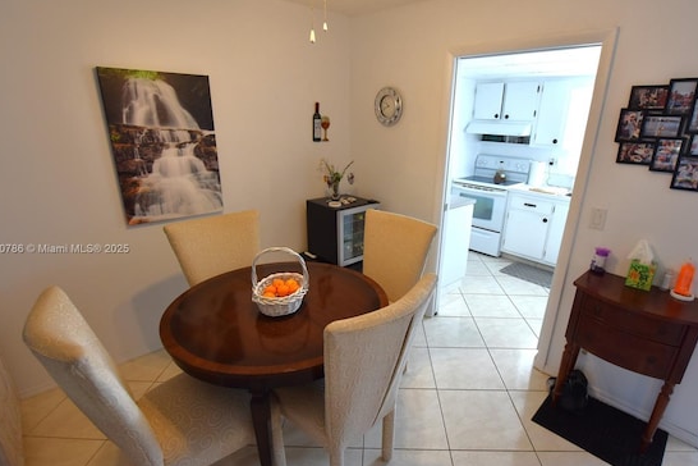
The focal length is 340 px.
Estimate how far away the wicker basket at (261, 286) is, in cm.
147.9
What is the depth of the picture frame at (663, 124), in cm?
159.4
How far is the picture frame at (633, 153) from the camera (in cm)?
168.9
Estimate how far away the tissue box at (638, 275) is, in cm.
170.9
